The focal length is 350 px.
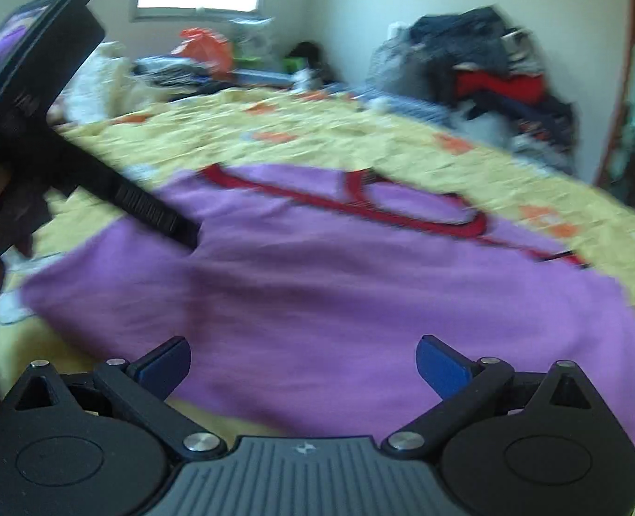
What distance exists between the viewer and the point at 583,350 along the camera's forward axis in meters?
0.192

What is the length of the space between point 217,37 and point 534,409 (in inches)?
72.44

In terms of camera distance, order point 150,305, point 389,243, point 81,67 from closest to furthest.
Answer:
point 150,305, point 389,243, point 81,67

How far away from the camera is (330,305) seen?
220mm

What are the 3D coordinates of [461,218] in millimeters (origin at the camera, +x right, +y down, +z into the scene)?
(154, -42, 351)

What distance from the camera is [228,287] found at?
0.743 feet

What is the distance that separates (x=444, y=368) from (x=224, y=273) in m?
0.167

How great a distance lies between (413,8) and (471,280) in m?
2.727

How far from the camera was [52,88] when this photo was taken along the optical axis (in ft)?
0.383

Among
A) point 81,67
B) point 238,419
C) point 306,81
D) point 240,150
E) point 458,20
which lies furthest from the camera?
point 458,20

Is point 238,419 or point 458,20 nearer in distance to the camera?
point 238,419

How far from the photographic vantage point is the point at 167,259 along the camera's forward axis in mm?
241

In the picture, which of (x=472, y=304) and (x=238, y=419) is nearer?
(x=238, y=419)

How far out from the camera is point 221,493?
1.67 inches

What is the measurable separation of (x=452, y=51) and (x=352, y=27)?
1.203 metres

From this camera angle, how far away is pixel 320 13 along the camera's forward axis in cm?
256.6

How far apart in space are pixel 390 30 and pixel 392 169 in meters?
2.518

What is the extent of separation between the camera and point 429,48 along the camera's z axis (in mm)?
1753

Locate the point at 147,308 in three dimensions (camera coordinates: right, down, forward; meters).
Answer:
(-0.108, 0.032, 0.202)

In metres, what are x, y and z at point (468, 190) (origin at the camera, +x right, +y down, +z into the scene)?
(0.206, -0.091, 0.441)

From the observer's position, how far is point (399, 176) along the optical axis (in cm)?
44.6

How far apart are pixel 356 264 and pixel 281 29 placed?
300.1 centimetres

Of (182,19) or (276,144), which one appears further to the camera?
(182,19)
